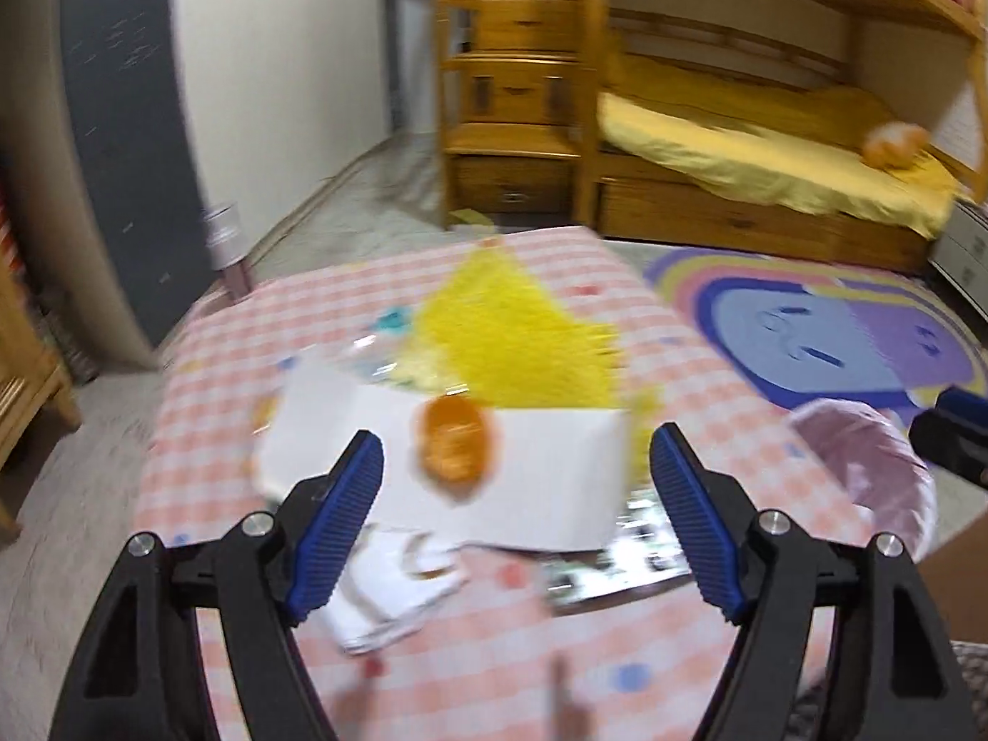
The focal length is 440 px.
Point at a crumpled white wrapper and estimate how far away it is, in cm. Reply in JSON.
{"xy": [396, 587], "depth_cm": 17.4}
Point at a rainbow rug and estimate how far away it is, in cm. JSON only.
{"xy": [839, 338], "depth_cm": 99.5}
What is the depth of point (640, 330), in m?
0.342
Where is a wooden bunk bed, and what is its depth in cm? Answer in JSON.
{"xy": [767, 159], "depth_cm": 117.1}
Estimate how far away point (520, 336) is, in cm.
27.2
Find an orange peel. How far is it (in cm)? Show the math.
Position in the image: (455, 441)
Opposite edges: (417, 447), (493, 444)
Apparent size = √((493 - 417)² + (447 - 444)²) = 76 px
Real size ≈ 3.9 cm
Distance from the camera = focal length × real size / apparent size = 440 × 3.9 / 76 = 22.6 cm
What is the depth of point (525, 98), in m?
1.446
